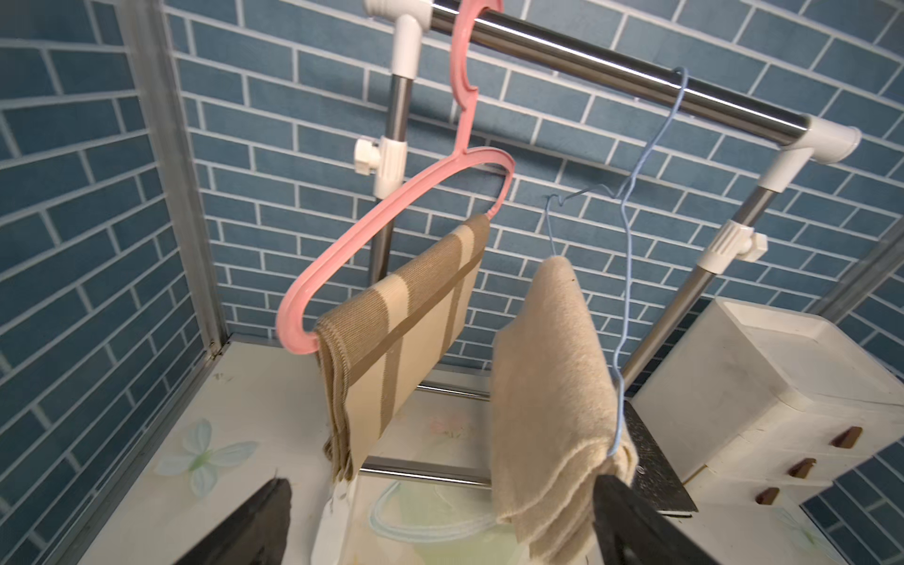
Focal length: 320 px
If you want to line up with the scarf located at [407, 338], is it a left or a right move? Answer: left
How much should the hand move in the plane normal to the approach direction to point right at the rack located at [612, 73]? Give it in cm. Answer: right by 14.2 cm; up by 12.9 cm
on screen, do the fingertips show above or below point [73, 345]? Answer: below
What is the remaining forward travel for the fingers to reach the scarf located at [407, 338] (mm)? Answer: 228 mm
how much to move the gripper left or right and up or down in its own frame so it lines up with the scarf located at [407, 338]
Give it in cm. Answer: left by 3.8 cm; down by 10.0 cm
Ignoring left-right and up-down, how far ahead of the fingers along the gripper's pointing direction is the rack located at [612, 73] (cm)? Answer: 25.4 cm
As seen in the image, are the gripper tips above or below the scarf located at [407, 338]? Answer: below
